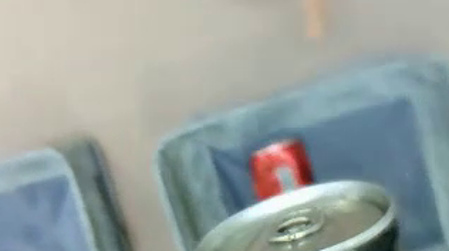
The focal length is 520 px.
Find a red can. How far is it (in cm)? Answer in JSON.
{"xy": [279, 168], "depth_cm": 47.4}
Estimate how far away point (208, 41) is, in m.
0.518
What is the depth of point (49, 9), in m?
0.534
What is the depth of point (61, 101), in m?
0.543
